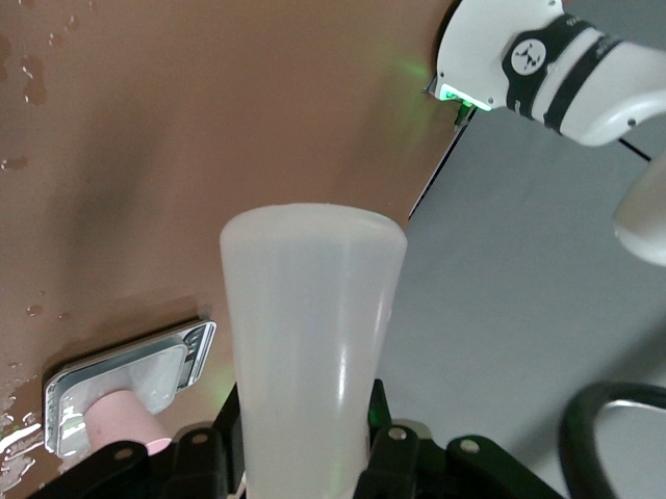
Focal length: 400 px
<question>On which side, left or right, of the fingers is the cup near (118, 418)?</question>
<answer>left</answer>
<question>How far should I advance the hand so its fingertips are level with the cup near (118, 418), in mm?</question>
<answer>roughly 257 millimetres</answer>
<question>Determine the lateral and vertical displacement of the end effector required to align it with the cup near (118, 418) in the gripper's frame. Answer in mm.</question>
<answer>left: 223 millimetres; down: 153 millimetres</answer>
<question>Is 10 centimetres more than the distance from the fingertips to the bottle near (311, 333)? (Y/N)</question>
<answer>Y</answer>
